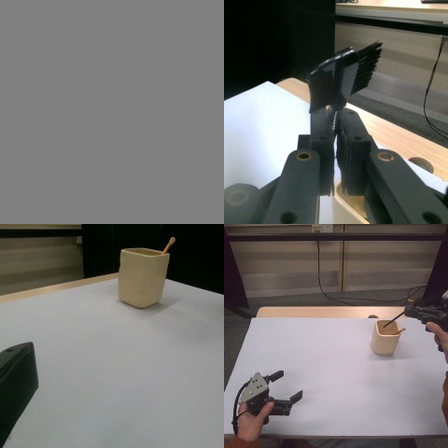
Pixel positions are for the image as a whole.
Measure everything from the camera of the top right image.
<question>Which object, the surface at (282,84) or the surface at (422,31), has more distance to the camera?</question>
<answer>the surface at (422,31)</answer>
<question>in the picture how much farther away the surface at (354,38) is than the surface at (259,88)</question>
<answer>By about 101.0cm.</answer>
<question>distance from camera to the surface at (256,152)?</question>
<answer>Looks like 43.0cm.</answer>
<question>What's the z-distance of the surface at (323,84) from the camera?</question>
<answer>About 8.4cm.</answer>
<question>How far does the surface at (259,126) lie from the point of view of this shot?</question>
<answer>50.2cm, roughly.</answer>
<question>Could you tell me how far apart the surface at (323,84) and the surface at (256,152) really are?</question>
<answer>It's about 39.8cm.</answer>
